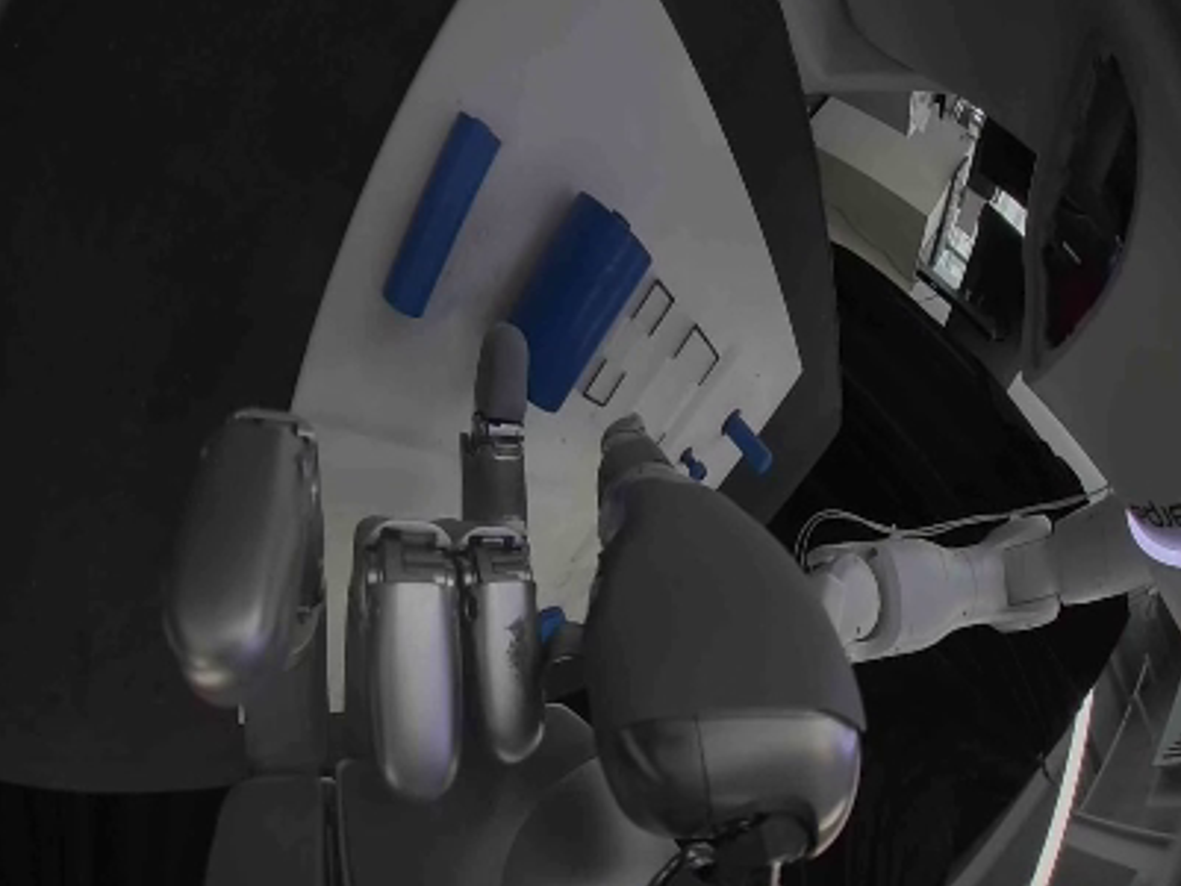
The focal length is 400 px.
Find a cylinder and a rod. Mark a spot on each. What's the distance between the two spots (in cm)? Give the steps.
Cylinder: pixel (587, 292), depth ~ 12.6 cm
Rod: pixel (440, 216), depth ~ 10.2 cm
Gap in the image plane ~ 4.6 cm
Depth gap = 12.6 - 10.2 = 2.4 cm
Distance = sqrt(gap in the image plane**2 + depth gap**2) = sqrt(4.6**2 + 2.4**2) = 5.2 cm
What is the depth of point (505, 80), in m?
0.10
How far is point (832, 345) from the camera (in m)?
0.37
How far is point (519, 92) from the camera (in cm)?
10.2
